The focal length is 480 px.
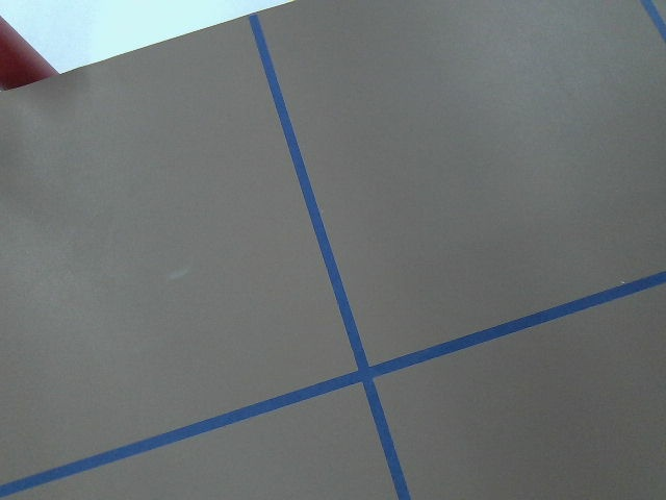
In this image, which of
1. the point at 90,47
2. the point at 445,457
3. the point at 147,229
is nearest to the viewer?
the point at 445,457

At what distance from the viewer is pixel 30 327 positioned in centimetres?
47.2

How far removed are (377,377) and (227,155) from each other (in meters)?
0.268

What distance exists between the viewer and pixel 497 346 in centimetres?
44.0

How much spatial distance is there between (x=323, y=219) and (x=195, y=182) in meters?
0.138

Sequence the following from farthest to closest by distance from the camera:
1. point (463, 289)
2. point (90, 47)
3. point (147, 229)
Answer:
point (90, 47) > point (147, 229) > point (463, 289)

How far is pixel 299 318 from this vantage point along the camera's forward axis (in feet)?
1.500

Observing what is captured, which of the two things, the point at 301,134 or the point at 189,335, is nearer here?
the point at 189,335

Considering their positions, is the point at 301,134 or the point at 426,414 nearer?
the point at 426,414

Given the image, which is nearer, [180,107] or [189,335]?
[189,335]

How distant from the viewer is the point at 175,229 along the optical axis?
485 millimetres

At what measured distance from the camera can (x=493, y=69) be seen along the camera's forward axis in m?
0.502

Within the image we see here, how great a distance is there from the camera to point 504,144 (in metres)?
0.483

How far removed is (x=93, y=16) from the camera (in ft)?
2.205

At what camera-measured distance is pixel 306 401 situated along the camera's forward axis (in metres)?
0.440

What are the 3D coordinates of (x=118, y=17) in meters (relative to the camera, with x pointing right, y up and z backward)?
(-0.298, 0.326, -0.669)

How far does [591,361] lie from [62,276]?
509 millimetres

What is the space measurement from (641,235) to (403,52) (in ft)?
0.978

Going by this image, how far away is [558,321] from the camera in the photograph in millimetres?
442

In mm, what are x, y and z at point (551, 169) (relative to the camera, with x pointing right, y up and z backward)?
(214, 81, -474)

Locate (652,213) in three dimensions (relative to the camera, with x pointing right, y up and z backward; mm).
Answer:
(304, 37, -458)

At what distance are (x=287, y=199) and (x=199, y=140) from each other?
116 mm

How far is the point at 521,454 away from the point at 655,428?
11.7 cm
